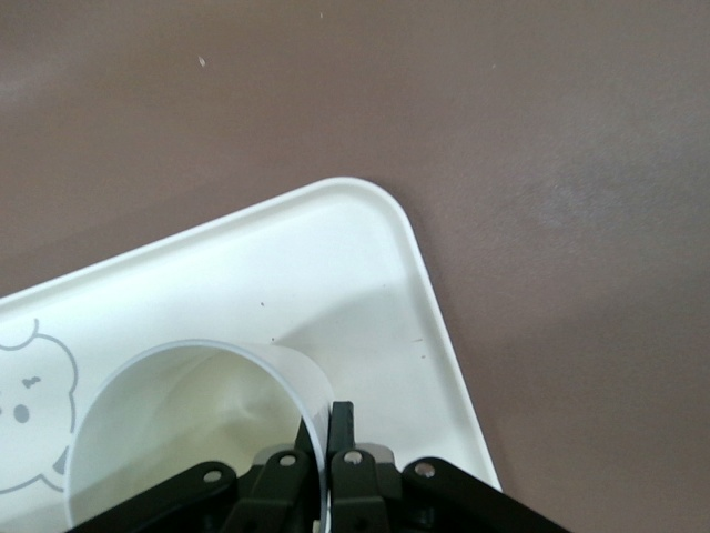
What's the camera's distance to the cup at pixel x=190, y=416 (inches)? Roughly is fine. Tell me briefly. Answer: 7 inches from the camera.
which one closer to camera, the surface at x=169, y=344 or the surface at x=178, y=211? Answer in a sentence. Answer: The surface at x=169, y=344 is closest.
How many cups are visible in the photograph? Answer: There is one cup visible in the photograph.
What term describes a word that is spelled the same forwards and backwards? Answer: Such a word is called a palindrome.
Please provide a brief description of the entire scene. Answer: A black gripper grasps the rim of a white cup positioned over a white tray with rounded corners. Part of a grey cartoon animal drawing is visible on the tray at the left. The tray rests on a plain brown surface bearing a few tiny specks.
Measure the straight-line distance from the surface at x=176, y=24 to the cup at pixel x=190, y=416. Answer in inches. Roughly is fine. Tell me briefly. Answer: About 8 inches, straight-line.
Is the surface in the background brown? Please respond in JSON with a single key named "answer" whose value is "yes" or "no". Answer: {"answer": "yes"}
